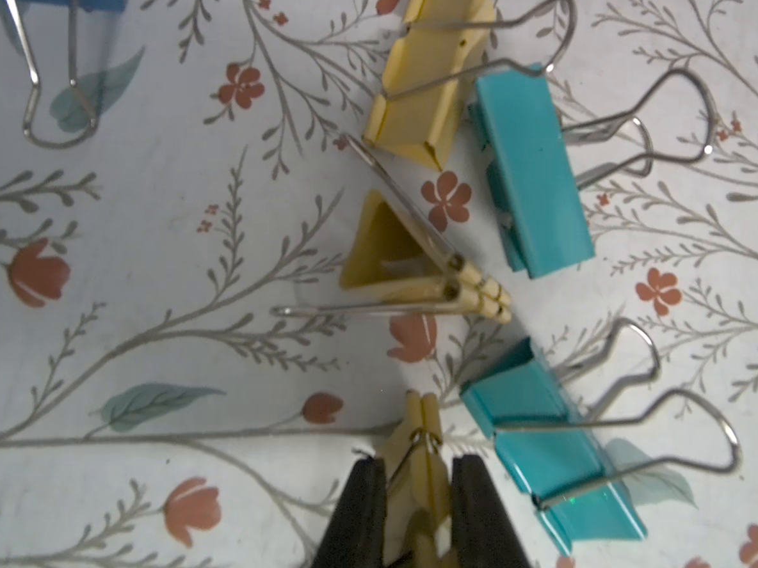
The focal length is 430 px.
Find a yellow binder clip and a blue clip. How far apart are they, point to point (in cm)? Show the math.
Yellow binder clip: pixel (431, 68), depth ≈ 12.0 cm
Blue clip: pixel (534, 183), depth ≈ 11.1 cm
Offset in the image plane ≈ 4.0 cm
Depth offset = 12.0 - 11.1 = 0.9 cm
Distance = sqrt(offset in the image plane^2 + depth offset^2) = sqrt(4.0^2 + 0.9^2) = 4.1 cm
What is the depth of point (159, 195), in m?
0.124
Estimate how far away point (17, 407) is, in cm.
11.4
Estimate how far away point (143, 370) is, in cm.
11.8
